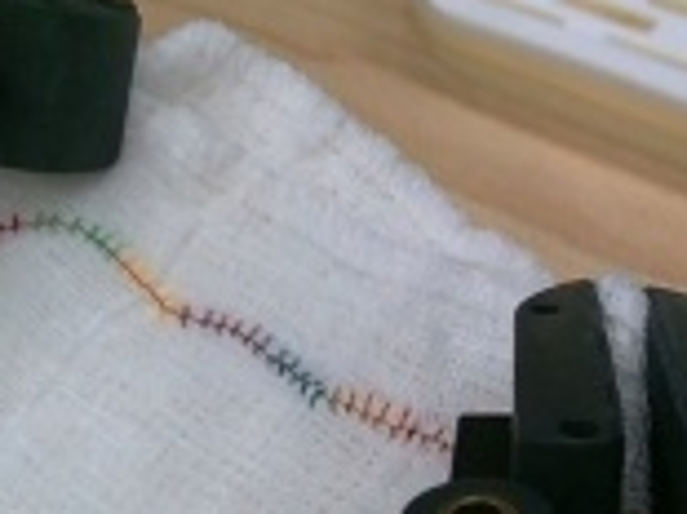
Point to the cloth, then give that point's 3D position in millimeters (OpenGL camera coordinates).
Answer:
[46,449], at (-36, -24, -126)

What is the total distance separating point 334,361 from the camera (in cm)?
12.1

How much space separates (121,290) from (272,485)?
3.9 centimetres

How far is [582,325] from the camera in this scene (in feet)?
0.313

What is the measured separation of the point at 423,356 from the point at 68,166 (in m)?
0.055

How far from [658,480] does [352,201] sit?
0.226ft

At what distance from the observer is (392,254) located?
0.429 ft

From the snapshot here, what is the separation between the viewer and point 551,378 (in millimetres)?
86

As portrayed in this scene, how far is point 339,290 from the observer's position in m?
0.129

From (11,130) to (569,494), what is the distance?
0.097 metres

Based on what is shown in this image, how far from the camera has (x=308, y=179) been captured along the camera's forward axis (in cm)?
14.6

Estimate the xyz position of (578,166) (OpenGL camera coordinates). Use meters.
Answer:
(0.044, 0.017, -0.179)

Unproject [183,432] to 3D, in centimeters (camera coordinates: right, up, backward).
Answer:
(-1.9, -2.1, -12.1)

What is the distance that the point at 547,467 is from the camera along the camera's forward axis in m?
0.075

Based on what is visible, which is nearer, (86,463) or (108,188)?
(86,463)

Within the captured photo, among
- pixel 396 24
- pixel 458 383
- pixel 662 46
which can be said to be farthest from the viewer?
pixel 396 24

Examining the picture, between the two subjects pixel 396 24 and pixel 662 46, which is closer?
pixel 662 46

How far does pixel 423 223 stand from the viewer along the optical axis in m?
0.134
